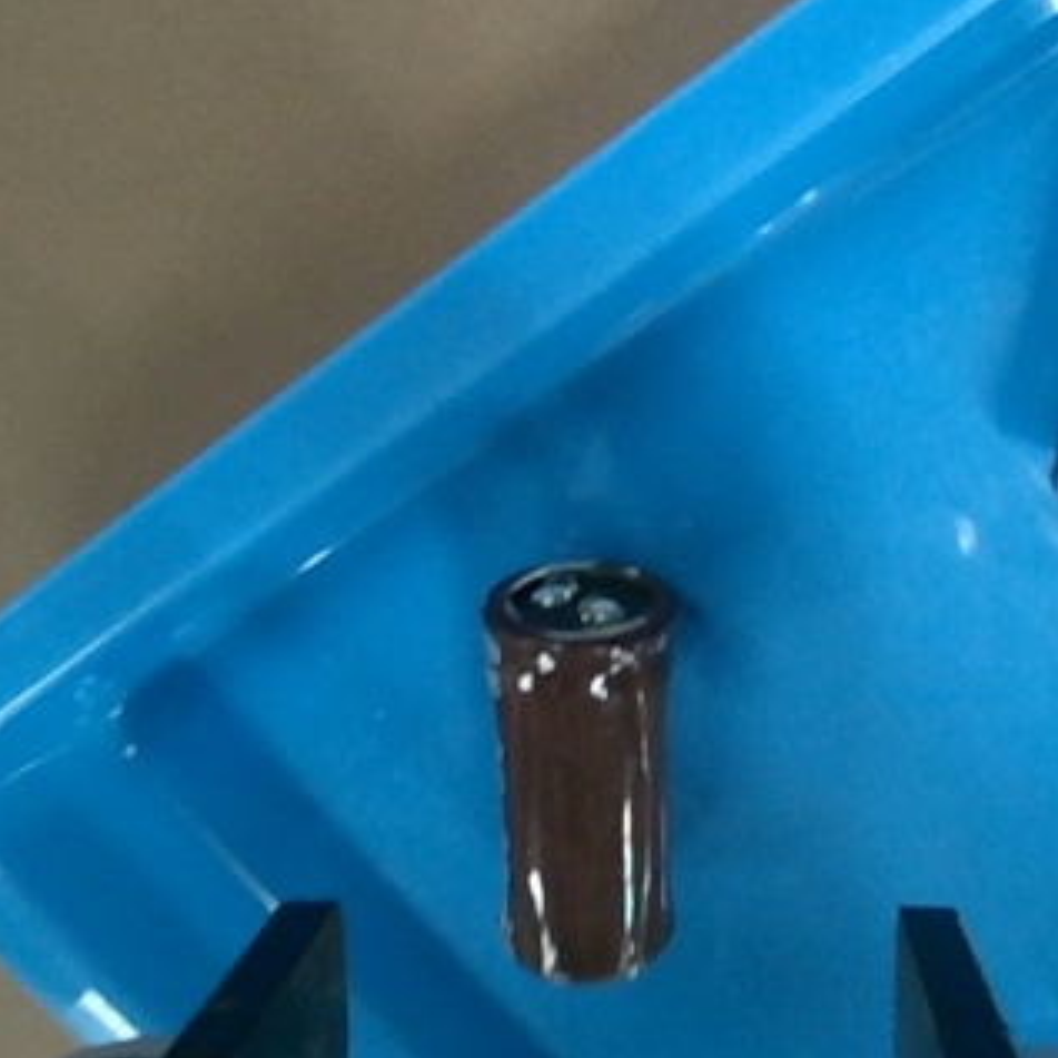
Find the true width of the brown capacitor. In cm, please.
approximately 2.5 centimeters
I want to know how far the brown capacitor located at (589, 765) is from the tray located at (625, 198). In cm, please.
approximately 8.3 centimeters
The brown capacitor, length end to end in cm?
approximately 6.6 centimeters
